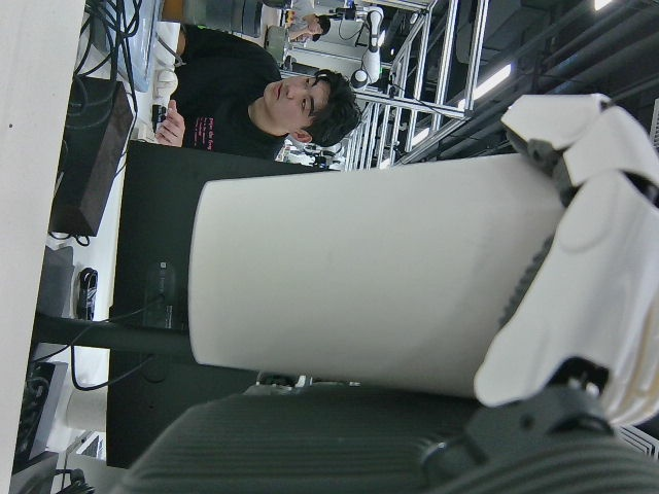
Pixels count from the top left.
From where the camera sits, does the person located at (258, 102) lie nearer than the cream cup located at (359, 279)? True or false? false
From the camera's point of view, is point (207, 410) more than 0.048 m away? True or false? true
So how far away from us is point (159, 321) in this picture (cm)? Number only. 73.9
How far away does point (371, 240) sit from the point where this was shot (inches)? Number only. 4.8
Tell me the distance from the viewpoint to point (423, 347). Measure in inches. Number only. 4.8
